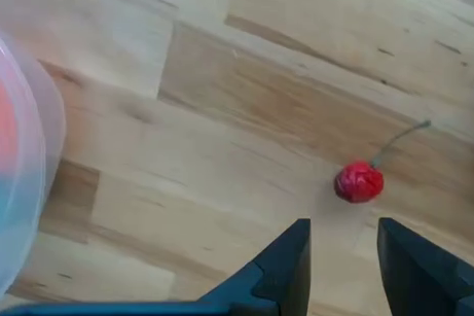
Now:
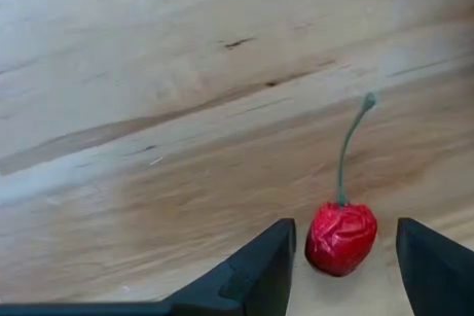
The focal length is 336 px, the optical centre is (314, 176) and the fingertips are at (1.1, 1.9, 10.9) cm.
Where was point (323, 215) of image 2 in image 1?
[358, 164]
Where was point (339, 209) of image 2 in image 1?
[369, 167]
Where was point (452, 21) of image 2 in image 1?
out of view
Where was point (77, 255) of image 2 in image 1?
[219, 90]
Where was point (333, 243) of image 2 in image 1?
[357, 180]
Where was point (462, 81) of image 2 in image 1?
[471, 153]
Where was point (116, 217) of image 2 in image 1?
[255, 85]
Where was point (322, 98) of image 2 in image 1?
[401, 107]
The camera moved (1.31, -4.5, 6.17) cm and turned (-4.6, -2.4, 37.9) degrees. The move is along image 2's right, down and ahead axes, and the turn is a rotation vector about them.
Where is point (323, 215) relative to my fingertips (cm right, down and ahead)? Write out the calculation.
Same point in image 1: (358, 164)
Lens distortion: small
Corrected for the turn = (358, 164) rotated by (4.6, 2.4, -37.9) degrees = (346, 109)
Shift in y = 109 - 215 = -106 px
Pixels from centre = 109 - 176 = -67 px
Depth = (focal length × move down - pixels from centre × move ahead) / shift = (336 × (-4.5) - (-67) × 6.17) / (-106) = (-1512 - (-413.39)) / (-106) = -1098.61 / (-106) = 10.4 cm
Right of the camera = (x - centre x) × depth / focal length = (323 - 314) × 10.4 / 336 = 0.3 cm
Down from the camera = (y - centre y) × depth / focal length = (215 - 176) × 10.4 / 336 = 1.2 cm
From the fingertips = (right, down, depth) - fingertips = (0.3, 1.2, 10.4) - (1.1, 1.9, 10.9) = (-0.8, -0.7, -0.5) cm
Between the fingers? yes
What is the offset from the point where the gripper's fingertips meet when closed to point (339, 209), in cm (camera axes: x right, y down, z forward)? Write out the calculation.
Same point in image 1: (369, 167)
Lens distortion: small
Corrected for the turn = (369, 167) rotated by (4.6, 2.4, -37.9) degrees = (357, 105)
Shift in y = 105 - 209 = -104 px
Pixels from centre = 105 - 176 = -71 px
Depth = (focal length × move down - pixels from centre × move ahead) / shift = (336 × (-4.5) - (-71) × 6.17) / (-104) = (-1512 - (-438.07)) / (-104) = -1073.93 / (-104) = 10.3 cm
Right of the camera = (x - centre x) × depth / focal length = (339 - 314) × 10.3 / 336 = 0.8 cm
Down from the camera = (y - centre y) × depth / focal length = (209 - 176) × 10.3 / 336 = 1.0 cm
From the fingertips = (right, down, depth) - fingertips = (0.8, 1.0, 10.3) - (1.1, 1.9, 10.9) = (-0.3, -0.9, -0.6) cm
Between the fingers? maybe
